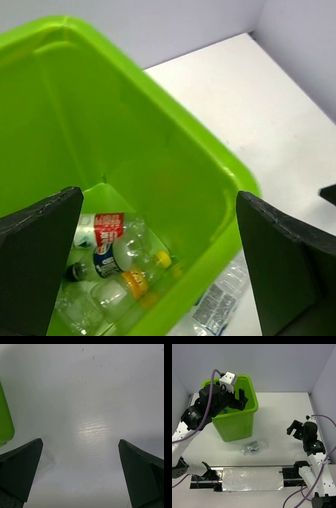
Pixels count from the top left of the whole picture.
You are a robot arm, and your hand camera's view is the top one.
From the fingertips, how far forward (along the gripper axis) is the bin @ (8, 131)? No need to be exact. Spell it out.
Seventeen centimetres
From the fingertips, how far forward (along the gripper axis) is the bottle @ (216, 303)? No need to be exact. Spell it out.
Four centimetres
